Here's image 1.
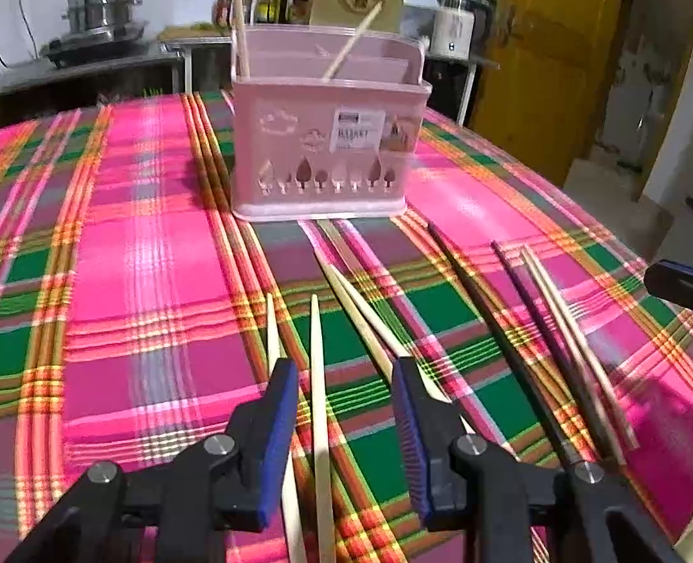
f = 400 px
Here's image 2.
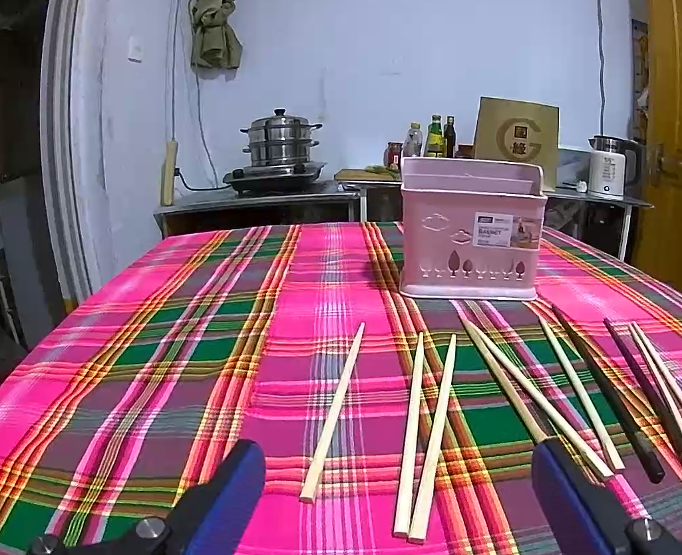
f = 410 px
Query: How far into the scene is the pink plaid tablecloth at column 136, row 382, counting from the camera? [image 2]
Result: Roughly 27.5 centimeters.
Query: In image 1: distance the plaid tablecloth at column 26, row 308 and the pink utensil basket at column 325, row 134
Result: Estimated: 23.6 centimeters.
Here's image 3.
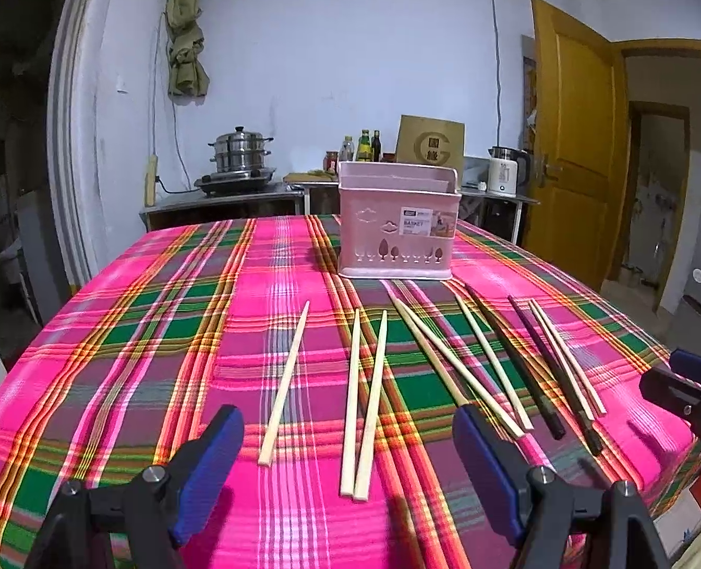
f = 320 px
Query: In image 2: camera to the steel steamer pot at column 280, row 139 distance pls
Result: Close to 141.6 centimeters.
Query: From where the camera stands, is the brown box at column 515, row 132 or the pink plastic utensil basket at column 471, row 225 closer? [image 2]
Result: The closer one is the pink plastic utensil basket.
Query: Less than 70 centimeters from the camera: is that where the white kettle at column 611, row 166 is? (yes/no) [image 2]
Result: no
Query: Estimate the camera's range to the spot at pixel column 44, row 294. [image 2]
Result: Approximately 141.1 centimeters.
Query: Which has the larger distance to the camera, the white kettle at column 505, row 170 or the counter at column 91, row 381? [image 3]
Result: The white kettle is the farther one.
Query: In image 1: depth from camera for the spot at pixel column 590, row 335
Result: About 24.1 centimeters from the camera.
